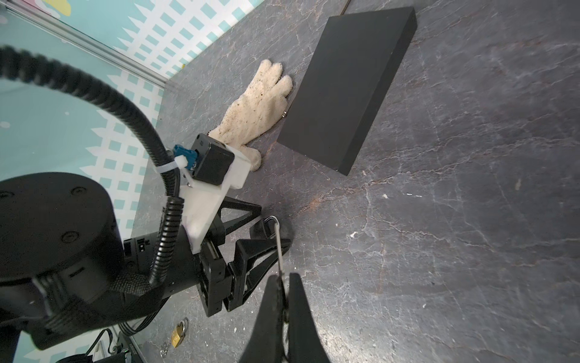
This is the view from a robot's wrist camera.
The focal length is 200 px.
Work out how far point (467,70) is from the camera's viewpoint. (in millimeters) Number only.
172
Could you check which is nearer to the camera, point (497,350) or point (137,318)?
point (497,350)
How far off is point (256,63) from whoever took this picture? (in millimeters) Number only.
382
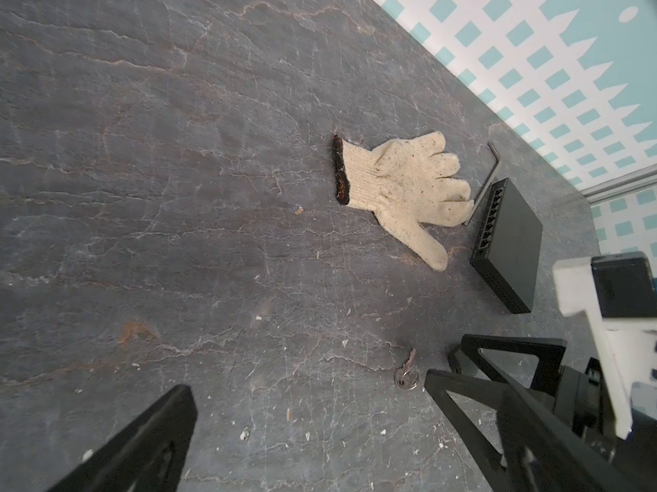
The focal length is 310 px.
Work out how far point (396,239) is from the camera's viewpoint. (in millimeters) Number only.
321
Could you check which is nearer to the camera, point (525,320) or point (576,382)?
point (576,382)
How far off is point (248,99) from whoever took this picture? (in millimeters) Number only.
265
